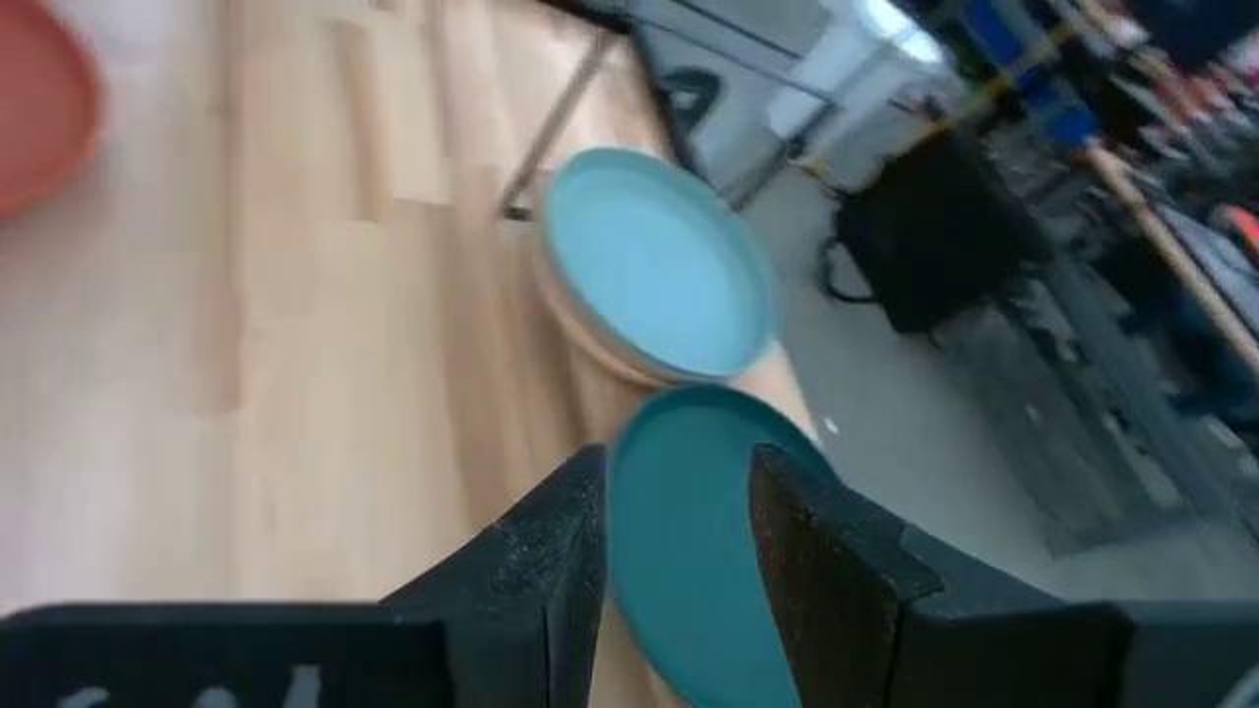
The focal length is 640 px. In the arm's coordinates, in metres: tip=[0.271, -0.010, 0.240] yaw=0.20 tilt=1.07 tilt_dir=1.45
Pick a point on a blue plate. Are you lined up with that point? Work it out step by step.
Blue plate: at (661, 264)
Going straight down, the gripper lands at: (362, 687)
Gap right in the image ~ 0.140 m
Gap up in the image ~ 0.291 m
Image right, in the arm's axes = (cos(yaw), sin(yaw)) = (cos(0.20), sin(0.20)) = (0.980, 0.199)
Image up, in the arm's axes = (-sin(yaw), cos(yaw)) = (-0.199, 0.980)
Move = gap right * image right + gap up * image up = 0.140 * (0.980, 0.199) + 0.291 * (-0.199, 0.980) = (0.079, 0.313) m
New position = tip + move = (0.271, -0.010) + (0.079, 0.313) = (0.350, 0.303) m
Distance to move = sqrt(0.079**2 + 0.313**2) = 0.323 m
Lined up (within 0.02 m)? 0.323 >= 0.02, so no
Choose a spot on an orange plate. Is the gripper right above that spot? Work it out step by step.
Orange plate: at (50, 79)
Going straight down, the gripper lands at: (362, 687)
Gap right in the image ~ -0.232 m
Gap up in the image ~ 0.274 m
Image right, in the arm's axes = (cos(yaw), sin(yaw)) = (cos(0.20), sin(0.20)) = (0.980, 0.199)
Image up, in the arm's axes = (-sin(yaw), cos(yaw)) = (-0.199, 0.980)
Move = gap right * image right + gap up * image up = -0.232 * (0.980, 0.199) + 0.274 * (-0.199, 0.980) = (-0.282, 0.222) m
New position = tip + move = (0.271, -0.010) + (-0.282, 0.222) = (-0.011, 0.212) m
Distance to move = sqrt((-0.282)**2 + 0.222**2) = 0.359 m
Lined up (within 0.02 m)? 0.359 >= 0.02, so no
